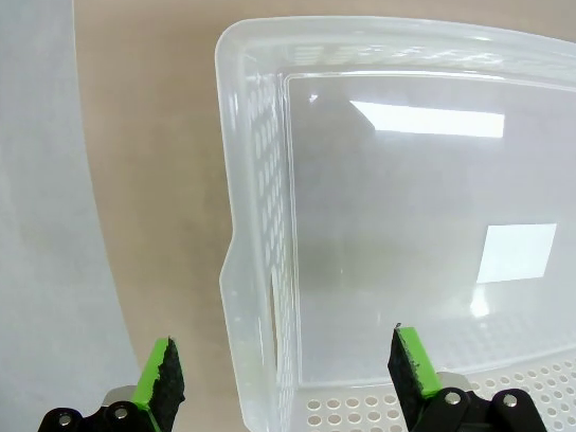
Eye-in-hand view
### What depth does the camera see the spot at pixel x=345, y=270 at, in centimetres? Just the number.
19.5

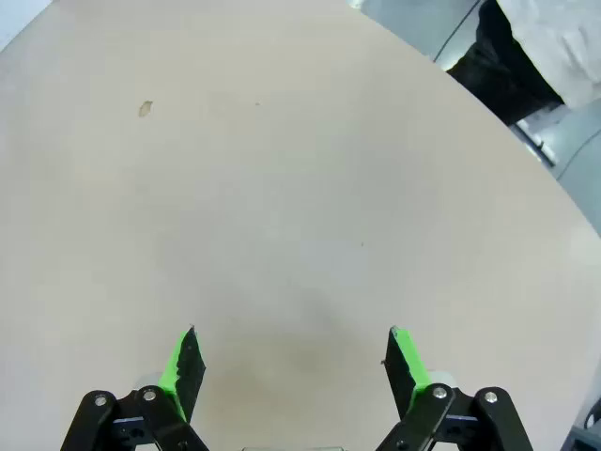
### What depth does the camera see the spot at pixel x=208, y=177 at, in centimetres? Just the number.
25.5

